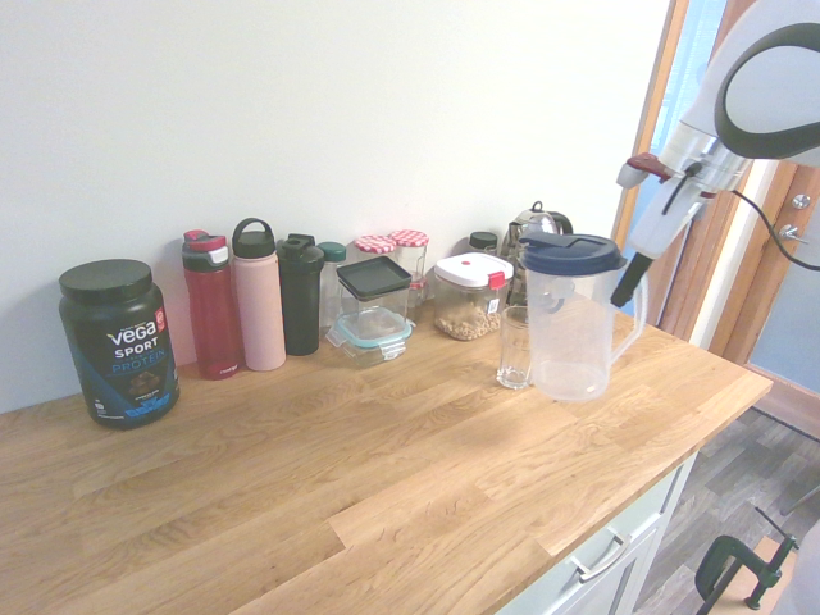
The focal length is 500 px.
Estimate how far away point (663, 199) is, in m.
0.502
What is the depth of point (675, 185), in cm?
50.1
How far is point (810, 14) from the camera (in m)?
0.439
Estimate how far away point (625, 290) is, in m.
0.633
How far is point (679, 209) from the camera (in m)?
0.496
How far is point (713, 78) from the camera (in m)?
0.499
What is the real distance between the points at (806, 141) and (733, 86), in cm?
6.9
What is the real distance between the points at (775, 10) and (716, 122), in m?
0.137
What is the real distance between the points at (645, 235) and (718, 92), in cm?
14.6
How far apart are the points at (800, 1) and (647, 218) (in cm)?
21.6
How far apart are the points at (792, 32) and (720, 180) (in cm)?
16.7
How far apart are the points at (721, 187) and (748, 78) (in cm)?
15.9
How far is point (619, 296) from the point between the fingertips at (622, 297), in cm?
1.2
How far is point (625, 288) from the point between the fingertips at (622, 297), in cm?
2.3
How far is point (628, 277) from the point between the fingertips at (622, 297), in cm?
3.9
